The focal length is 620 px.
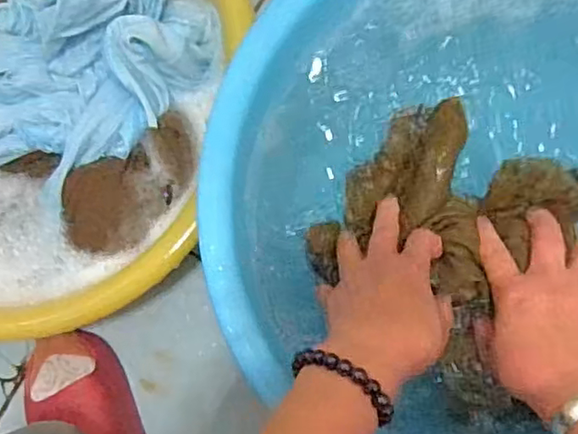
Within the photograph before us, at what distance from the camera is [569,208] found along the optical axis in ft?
1.681

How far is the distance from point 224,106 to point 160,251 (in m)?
0.138

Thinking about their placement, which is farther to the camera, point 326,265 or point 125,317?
point 125,317

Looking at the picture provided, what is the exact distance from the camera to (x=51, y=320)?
0.493 meters

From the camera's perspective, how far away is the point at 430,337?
1.345 ft

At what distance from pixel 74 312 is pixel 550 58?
0.422 metres

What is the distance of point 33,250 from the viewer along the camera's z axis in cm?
50.3

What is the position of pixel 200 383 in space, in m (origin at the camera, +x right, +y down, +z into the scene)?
(-0.091, 0.168, 0.604)

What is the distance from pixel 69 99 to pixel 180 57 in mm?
98

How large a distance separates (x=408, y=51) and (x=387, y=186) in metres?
0.103

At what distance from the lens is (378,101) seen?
0.516m

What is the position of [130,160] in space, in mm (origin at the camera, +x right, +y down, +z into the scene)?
(-133, -45, 506)

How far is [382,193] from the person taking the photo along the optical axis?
519mm

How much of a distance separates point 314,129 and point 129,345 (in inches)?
10.98

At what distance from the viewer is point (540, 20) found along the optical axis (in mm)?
511

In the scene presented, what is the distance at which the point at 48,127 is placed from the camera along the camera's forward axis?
0.494 metres

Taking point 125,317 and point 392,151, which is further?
point 125,317

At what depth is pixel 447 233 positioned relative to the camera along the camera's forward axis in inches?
20.00

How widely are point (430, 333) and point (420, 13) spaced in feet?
0.794

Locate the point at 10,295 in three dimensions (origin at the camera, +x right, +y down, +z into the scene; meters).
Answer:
(-0.238, 0.067, 0.496)
